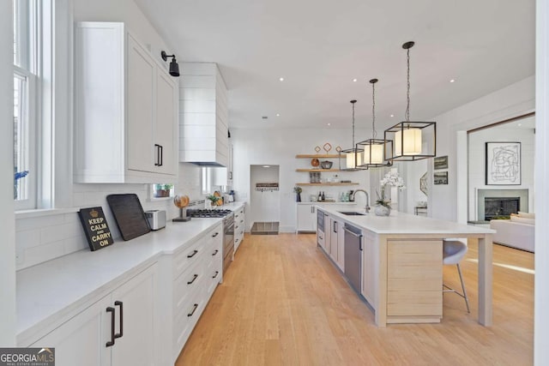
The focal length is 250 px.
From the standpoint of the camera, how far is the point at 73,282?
1139 mm

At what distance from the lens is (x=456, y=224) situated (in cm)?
283

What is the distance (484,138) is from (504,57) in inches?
169

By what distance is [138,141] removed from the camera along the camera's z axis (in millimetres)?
1882

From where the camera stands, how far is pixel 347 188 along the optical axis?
7438 mm

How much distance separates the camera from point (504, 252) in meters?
4.91

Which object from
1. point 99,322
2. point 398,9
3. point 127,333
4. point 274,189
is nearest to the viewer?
point 99,322

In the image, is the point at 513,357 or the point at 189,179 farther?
the point at 189,179

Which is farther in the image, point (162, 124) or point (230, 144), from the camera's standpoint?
point (230, 144)

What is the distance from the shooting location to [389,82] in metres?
4.11

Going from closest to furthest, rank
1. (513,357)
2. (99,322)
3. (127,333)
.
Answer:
1. (99,322)
2. (127,333)
3. (513,357)

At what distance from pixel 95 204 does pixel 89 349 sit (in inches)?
43.7

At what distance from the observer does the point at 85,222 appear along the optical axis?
1683 millimetres

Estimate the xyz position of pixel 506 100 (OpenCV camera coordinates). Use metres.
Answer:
(4.16, -1.48, 4.55)

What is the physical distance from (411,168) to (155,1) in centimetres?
893

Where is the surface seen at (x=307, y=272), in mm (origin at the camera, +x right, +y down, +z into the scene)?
(500, 1351, 3844)

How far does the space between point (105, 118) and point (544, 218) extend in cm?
212

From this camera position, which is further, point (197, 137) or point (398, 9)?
point (197, 137)

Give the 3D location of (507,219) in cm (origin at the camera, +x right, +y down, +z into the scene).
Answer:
(604, 93, 659)

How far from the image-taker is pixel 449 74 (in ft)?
12.7

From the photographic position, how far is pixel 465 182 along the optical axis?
5707mm

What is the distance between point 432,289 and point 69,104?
326cm

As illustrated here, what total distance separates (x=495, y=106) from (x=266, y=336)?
5674 millimetres
